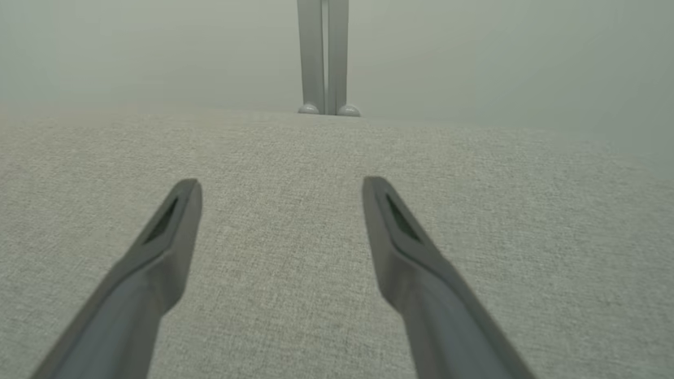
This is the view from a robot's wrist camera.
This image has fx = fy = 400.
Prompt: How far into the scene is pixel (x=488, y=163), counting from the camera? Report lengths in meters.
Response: It's 0.307m away.

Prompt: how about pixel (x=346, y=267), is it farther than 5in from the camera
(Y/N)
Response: Y

